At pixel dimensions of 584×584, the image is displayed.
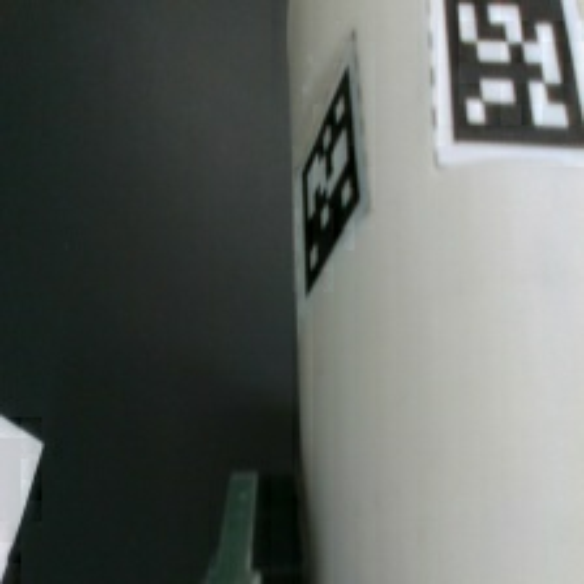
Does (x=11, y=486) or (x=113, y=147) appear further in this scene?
(x=113, y=147)

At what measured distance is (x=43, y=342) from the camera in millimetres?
196

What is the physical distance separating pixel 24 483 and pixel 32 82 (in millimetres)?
116

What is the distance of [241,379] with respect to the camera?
0.684 feet

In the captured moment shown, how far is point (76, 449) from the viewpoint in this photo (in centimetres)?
19.0

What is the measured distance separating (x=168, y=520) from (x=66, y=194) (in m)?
0.106

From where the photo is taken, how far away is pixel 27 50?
21.9cm

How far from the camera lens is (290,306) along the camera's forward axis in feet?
0.719

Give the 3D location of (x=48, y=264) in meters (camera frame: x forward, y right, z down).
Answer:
(0.202, -0.121, -0.006)

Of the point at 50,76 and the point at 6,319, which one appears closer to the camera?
the point at 6,319

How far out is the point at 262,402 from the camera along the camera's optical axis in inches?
8.20

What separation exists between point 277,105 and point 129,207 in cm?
8.7

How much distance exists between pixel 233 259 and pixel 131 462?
74 millimetres

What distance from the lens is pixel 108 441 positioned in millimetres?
193

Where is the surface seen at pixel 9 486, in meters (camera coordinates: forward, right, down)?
(0.182, -0.127, 0.049)

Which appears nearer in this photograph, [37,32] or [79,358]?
[79,358]

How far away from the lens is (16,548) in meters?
0.179

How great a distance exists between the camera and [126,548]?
0.614ft

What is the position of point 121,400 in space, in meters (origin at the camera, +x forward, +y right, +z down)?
(0.198, -0.084, 0.030)

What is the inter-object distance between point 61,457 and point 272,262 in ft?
0.369

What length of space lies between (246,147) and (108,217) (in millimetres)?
75
